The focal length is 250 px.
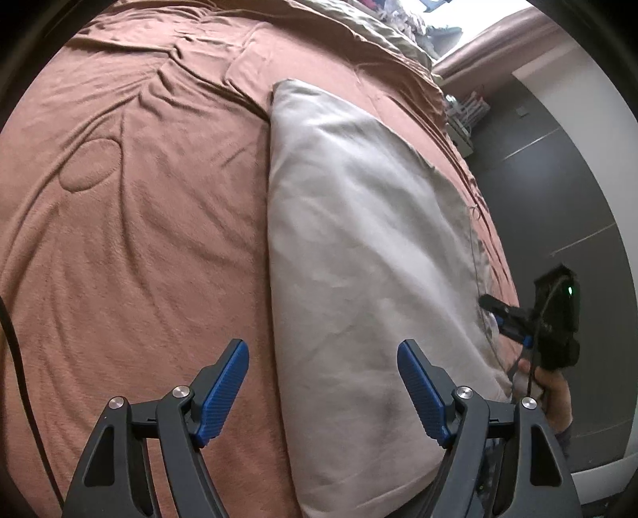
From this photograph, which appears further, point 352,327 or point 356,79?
point 356,79

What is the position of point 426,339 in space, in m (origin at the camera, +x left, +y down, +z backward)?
(-0.071, 0.042, -0.151)

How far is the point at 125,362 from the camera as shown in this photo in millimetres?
90

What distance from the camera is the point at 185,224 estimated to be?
0.429 feet

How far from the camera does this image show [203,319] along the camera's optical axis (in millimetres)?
124

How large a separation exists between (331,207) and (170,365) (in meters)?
0.132

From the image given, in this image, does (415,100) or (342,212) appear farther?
(415,100)

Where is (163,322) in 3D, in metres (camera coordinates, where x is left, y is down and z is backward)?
(0.085, 0.025, -0.111)

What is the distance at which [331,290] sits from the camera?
0.445ft

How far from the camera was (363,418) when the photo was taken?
0.118m

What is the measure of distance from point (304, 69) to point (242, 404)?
440 millimetres

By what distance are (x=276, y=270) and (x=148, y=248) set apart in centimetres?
7.9

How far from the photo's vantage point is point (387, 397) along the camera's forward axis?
0.123 m

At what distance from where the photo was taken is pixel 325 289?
13.6 cm

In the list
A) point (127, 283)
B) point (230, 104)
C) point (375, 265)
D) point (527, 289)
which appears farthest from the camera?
point (527, 289)

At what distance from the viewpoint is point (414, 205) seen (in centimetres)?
19.8

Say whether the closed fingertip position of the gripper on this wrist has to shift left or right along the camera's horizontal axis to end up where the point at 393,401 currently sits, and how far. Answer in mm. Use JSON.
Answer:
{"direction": "right", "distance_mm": 41}

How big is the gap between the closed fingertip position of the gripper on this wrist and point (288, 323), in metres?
0.020

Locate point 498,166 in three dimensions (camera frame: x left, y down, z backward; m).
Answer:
(-1.184, -0.736, -1.203)

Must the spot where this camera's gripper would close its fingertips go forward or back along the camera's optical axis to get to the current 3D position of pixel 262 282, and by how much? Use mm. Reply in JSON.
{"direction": "forward", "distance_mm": 23}

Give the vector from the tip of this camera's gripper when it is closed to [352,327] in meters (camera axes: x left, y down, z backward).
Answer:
(-0.017, -0.007, -0.001)

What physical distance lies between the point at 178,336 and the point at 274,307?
58mm

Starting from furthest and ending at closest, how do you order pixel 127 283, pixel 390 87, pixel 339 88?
pixel 390 87 > pixel 339 88 > pixel 127 283

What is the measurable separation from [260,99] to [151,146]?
0.135m

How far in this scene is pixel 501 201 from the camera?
1211 millimetres

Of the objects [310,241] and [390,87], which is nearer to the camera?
[310,241]

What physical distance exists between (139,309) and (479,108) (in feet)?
6.468
